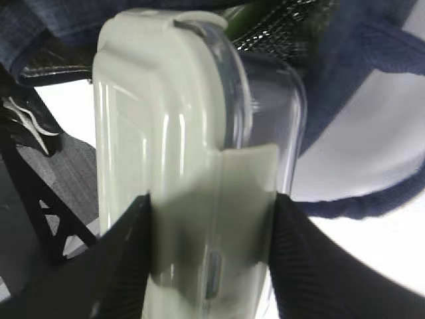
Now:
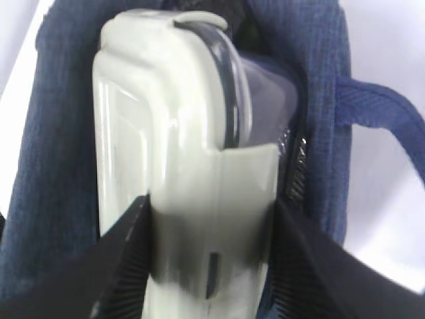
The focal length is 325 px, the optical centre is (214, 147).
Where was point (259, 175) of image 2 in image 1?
moved
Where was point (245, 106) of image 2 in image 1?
moved
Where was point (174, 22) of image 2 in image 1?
moved
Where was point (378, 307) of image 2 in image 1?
on the gripper
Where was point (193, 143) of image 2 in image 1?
moved
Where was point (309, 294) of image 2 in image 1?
on the gripper
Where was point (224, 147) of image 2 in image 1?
moved
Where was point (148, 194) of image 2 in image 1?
moved
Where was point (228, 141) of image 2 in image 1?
moved
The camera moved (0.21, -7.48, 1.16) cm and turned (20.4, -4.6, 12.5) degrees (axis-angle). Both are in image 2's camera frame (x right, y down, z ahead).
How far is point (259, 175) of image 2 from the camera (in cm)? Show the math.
Match in image 1: it moved, so can't triangulate
Depth by eye ~ 9.8 cm
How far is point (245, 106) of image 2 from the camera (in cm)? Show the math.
Match in image 1: it moved, so can't triangulate
Depth by eye ~ 9.5 cm
